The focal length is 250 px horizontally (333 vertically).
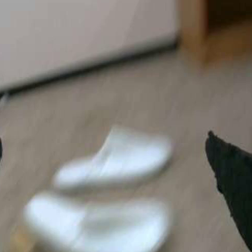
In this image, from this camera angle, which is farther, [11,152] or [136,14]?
[136,14]

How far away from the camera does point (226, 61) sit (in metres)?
0.969

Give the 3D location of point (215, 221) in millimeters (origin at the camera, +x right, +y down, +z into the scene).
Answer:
(140, 114, 418)

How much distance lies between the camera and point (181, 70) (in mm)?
1027

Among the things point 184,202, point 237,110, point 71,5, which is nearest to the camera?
point 184,202

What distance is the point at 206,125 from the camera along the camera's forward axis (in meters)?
0.661

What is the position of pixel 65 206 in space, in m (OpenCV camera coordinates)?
(-0.114, 0.114, 0.459)

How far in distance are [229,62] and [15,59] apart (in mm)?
950

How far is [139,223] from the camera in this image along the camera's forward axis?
390mm

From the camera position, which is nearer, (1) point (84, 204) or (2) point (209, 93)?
(1) point (84, 204)

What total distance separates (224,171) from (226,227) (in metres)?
0.323

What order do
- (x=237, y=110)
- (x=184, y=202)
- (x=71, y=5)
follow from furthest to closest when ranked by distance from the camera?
(x=71, y=5), (x=237, y=110), (x=184, y=202)

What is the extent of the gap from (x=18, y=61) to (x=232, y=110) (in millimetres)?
984

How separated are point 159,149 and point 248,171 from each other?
45.0cm

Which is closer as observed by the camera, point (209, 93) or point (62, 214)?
point (62, 214)

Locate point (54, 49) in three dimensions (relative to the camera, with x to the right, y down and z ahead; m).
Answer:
(-0.355, -0.280, 1.211)

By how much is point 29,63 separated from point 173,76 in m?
0.702

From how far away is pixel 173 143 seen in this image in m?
0.621

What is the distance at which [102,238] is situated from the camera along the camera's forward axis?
0.387m

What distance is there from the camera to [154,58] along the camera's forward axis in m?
1.233

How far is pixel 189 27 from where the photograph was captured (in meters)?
1.054

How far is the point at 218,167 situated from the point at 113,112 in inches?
28.35

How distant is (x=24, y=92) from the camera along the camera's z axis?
4.172 ft
